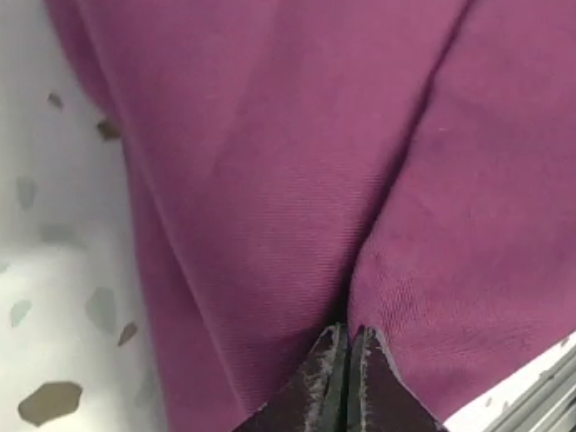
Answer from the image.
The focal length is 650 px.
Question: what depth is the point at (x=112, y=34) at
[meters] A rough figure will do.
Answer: 0.17 meters or so.

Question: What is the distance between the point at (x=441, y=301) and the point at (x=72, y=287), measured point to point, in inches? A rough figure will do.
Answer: Roughly 5 inches.

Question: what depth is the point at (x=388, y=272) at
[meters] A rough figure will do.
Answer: Looks like 0.17 meters.

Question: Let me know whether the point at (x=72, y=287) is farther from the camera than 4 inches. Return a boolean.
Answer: True

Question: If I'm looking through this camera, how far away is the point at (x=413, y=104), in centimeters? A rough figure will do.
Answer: Estimated at 20 centimeters.

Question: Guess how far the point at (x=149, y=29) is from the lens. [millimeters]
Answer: The point at (x=149, y=29) sits about 167 millimeters away.

